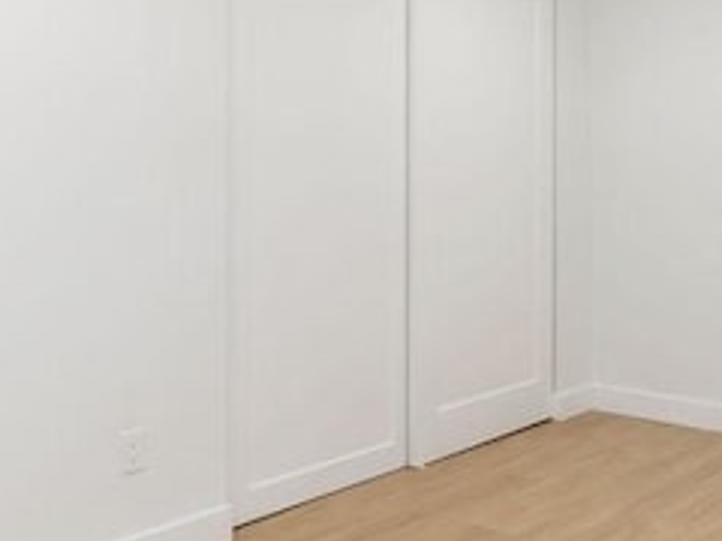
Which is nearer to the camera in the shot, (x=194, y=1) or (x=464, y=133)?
(x=194, y=1)

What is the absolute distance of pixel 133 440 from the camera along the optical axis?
3101 mm

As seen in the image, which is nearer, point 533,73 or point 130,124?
point 130,124

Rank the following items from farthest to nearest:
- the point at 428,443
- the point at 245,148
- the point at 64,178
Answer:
the point at 428,443
the point at 245,148
the point at 64,178

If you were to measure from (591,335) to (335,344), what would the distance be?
181 centimetres

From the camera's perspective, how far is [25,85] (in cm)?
276

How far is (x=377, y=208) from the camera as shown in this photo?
3.88m

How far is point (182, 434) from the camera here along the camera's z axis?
3.23 m

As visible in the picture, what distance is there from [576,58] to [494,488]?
7.51 feet

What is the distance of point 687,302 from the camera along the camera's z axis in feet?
14.9

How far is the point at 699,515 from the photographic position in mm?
3431

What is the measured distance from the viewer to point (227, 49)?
10.6 ft

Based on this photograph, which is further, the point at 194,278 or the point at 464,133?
the point at 464,133

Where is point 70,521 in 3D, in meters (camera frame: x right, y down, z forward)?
(-0.84, 0.73, 2.98)

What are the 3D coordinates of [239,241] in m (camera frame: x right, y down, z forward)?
(-0.42, -0.11, 3.41)

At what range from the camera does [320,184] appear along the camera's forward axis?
365 cm

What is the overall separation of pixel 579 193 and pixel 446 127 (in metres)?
1.09

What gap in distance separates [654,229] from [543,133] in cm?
75

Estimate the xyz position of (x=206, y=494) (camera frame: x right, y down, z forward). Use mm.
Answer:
(-501, 737, 3309)

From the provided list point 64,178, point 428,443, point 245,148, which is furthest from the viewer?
point 428,443

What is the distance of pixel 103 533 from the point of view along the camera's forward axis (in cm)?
306

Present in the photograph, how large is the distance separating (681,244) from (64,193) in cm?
297

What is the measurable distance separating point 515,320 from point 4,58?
2.68 meters
